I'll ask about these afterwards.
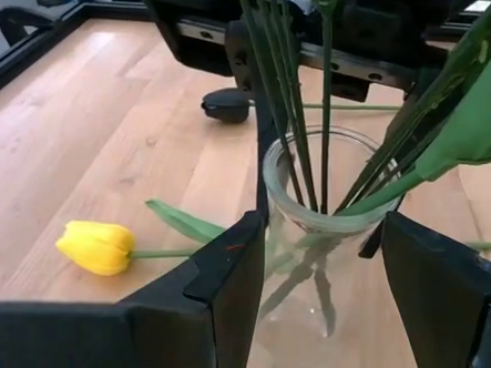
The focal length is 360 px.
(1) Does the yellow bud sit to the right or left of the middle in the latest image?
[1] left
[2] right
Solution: [1] left
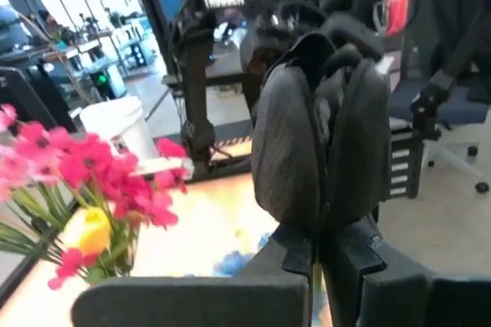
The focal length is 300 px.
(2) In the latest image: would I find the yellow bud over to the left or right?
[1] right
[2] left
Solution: [2] left
